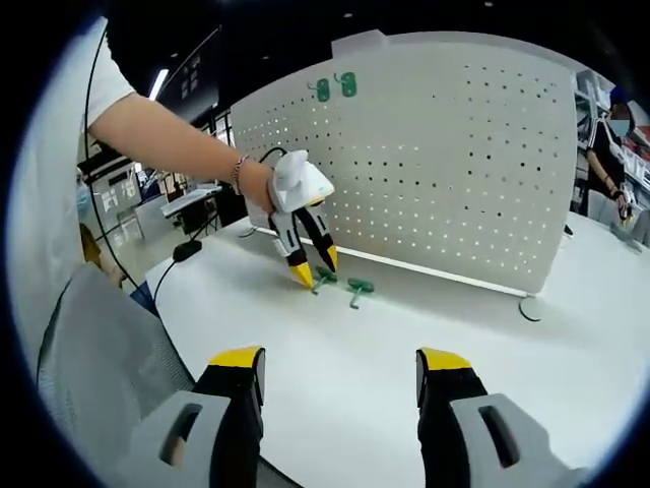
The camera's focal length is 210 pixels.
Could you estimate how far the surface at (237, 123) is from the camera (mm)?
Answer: 449 mm
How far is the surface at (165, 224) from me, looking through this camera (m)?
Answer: 3.224 m
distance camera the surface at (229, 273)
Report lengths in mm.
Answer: 409 mm
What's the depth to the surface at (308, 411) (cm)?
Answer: 17.1 cm
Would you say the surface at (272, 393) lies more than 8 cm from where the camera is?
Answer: yes
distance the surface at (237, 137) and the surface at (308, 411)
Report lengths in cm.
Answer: 60.2 cm
